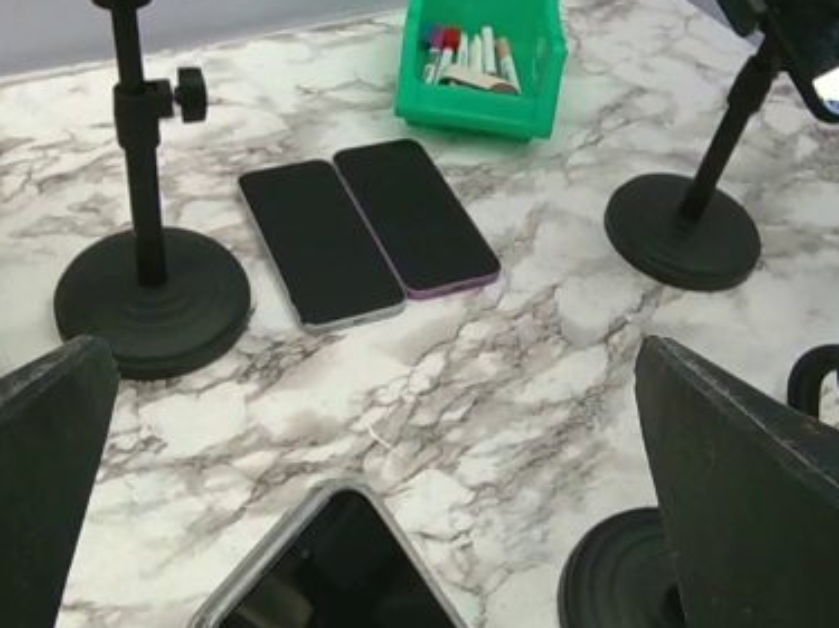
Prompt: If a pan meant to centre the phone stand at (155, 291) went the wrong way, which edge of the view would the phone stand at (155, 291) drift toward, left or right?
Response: left

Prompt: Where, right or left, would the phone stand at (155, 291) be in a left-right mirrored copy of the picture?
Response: right

